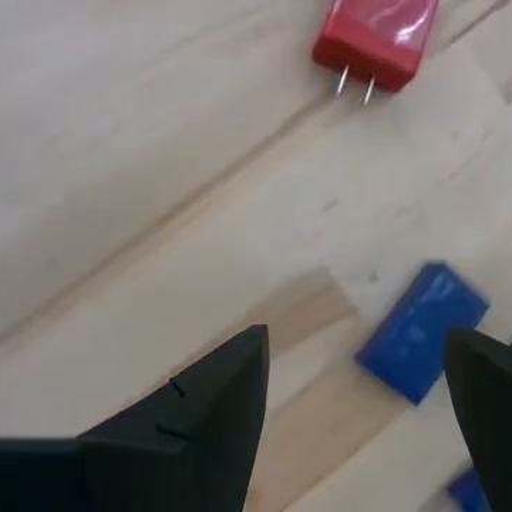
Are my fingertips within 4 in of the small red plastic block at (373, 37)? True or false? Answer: False.
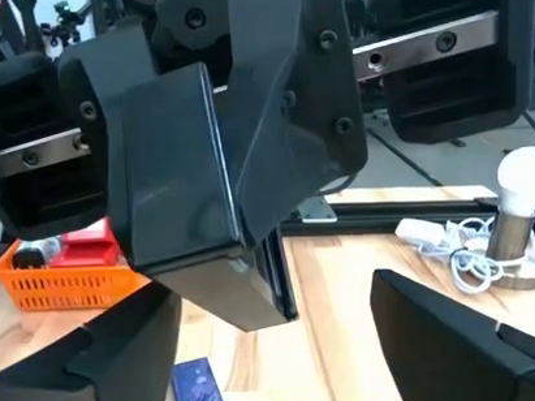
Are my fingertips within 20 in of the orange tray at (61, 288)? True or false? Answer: True.
